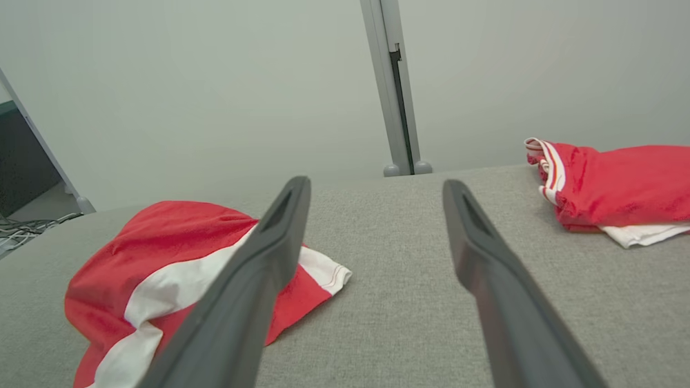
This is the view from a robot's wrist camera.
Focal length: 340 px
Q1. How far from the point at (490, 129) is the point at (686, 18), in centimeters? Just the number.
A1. 36.2

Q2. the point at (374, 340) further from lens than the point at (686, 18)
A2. no

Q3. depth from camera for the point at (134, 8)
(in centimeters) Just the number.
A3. 71.5

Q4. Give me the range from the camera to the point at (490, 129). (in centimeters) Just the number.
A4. 64.9

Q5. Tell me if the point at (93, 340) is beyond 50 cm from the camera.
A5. no

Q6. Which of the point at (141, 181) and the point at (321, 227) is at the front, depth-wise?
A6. point at (321, 227)

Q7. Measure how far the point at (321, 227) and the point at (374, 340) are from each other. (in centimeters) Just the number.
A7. 16.3

